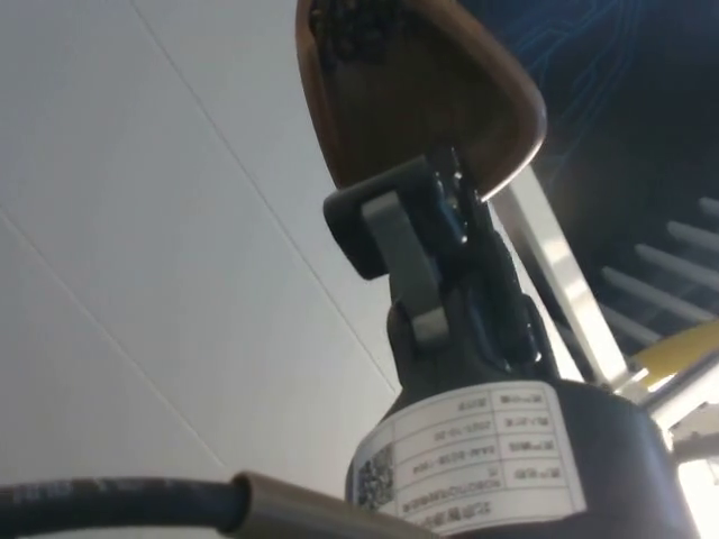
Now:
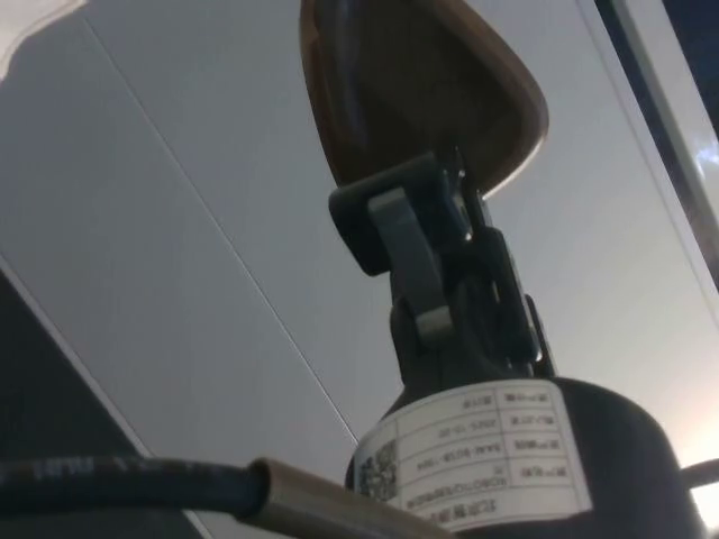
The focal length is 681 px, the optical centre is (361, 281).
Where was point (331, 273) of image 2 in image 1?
[171, 291]
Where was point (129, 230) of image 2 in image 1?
out of view
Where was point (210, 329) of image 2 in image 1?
[45, 364]
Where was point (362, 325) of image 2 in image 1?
[208, 338]
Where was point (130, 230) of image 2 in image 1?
out of view
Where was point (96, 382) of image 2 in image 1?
out of view
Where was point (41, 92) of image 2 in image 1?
out of view
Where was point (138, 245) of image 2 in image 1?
out of view
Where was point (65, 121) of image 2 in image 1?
out of view
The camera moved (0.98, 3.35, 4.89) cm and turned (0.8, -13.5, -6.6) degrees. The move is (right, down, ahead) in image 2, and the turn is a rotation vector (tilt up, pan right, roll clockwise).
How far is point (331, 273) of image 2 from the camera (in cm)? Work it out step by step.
In image 1: (171, 291)
Lens distortion: small
Without the rotation = (171, 291) rotated by (-0.8, 13.5, 6.6) degrees = (335, 288)
Disparity in y = 288 - 273 = 15 px
Pixels from centre = 288 - 281 = 7 px
Depth = (focal length × move down - pixels from centre × move ahead) / disparity = (681 × 3.35 - 7 × 4.89) / 15 = (2281.35 - 34.23) / 15 = 2247.12 / 15 = 149.8 cm
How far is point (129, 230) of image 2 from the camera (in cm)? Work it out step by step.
In image 1: out of view, so can't triangulate
Depth ≈ 141.0 cm
